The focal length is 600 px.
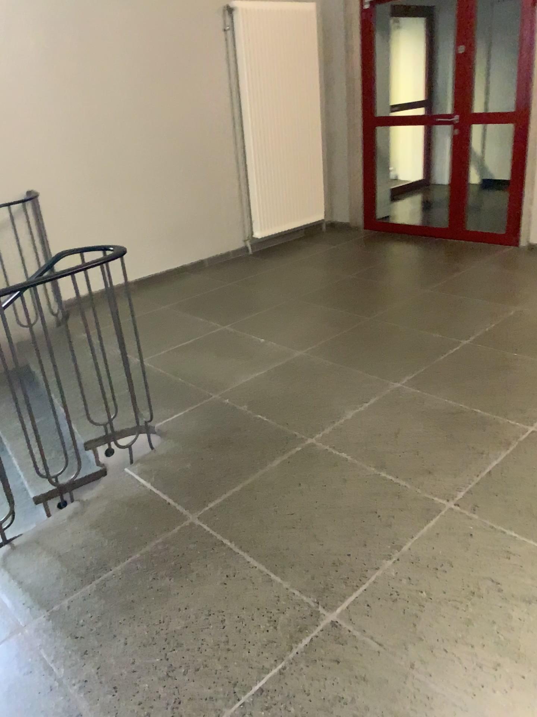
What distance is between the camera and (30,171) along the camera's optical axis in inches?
167

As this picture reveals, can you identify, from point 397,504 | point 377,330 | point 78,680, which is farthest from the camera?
point 377,330

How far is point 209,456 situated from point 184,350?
121 cm

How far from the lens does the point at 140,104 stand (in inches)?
186

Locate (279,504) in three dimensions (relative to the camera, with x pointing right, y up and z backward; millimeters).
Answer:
(48, -593, -2301)

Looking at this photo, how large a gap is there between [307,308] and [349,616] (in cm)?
269

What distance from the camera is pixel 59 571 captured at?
6.77 feet

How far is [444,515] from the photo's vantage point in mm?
2146

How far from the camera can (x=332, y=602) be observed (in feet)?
6.02

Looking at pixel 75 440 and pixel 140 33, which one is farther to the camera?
pixel 140 33

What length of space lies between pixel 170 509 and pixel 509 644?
1.26 m

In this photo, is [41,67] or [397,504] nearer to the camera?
[397,504]

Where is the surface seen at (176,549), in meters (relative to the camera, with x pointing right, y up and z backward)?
(-0.32, -0.70, -2.12)

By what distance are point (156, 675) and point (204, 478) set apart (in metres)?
0.91

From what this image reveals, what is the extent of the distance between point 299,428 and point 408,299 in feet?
6.05

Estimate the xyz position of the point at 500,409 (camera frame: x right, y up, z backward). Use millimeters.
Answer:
(1084, -270, -2766)

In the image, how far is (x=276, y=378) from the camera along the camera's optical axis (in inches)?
129

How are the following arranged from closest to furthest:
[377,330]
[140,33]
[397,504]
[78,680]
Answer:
[78,680] → [397,504] → [377,330] → [140,33]

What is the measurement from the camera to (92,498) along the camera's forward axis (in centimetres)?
243

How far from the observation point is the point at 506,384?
2.97 meters

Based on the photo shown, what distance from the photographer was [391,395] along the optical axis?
9.81ft

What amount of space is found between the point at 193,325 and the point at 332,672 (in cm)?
279

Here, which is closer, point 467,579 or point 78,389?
point 467,579
